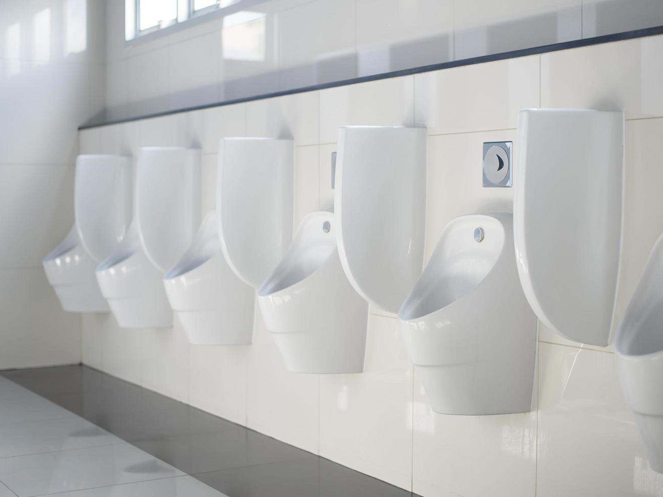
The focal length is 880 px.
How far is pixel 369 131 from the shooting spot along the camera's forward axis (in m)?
2.60

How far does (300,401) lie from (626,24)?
1777mm

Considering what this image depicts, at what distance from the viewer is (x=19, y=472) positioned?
119 inches

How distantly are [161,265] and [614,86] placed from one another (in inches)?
88.6

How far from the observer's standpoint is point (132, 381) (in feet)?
15.0

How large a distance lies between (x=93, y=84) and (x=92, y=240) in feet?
3.97

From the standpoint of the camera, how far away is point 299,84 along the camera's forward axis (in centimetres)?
351

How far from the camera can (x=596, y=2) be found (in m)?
2.31

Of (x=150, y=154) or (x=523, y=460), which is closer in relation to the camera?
(x=523, y=460)

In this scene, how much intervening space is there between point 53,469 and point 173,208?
1.24 metres

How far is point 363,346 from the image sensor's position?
2931mm

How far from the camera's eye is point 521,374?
2.32 metres

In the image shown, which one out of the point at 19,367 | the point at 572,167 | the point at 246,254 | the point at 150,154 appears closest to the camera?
the point at 572,167

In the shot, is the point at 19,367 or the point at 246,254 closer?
the point at 246,254

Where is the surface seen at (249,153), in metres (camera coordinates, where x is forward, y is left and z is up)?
(3.20, 0.30, 0.34)

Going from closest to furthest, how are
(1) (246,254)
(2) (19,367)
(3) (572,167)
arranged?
(3) (572,167) → (1) (246,254) → (2) (19,367)

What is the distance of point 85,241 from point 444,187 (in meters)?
2.41

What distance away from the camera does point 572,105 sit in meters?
2.21

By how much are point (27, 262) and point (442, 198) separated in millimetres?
3198

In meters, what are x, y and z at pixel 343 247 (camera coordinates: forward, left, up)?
(2.56, -0.04, 0.00)

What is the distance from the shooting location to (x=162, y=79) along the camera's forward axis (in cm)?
456

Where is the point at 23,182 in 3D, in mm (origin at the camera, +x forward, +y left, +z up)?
(4979, 1743, 372)

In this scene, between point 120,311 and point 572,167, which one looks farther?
point 120,311
